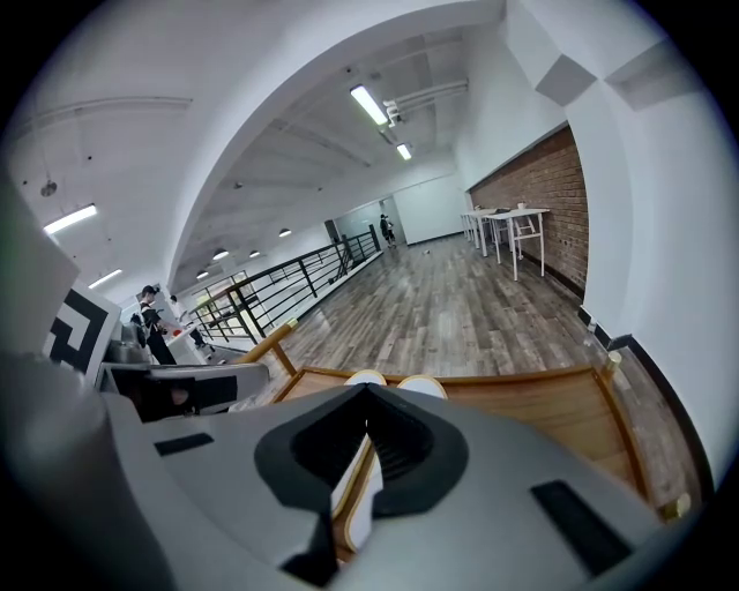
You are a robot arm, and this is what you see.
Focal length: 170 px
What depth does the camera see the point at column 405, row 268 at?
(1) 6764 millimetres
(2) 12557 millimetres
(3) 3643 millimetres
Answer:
(3)
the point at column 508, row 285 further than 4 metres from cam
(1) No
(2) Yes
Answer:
(1)
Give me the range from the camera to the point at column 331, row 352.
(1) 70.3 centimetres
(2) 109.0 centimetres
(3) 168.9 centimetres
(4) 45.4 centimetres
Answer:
(3)
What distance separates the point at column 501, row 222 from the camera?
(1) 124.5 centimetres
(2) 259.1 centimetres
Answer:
(2)
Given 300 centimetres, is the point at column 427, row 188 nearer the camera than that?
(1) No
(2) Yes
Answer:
(1)
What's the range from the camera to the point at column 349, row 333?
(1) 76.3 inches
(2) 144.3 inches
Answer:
(1)
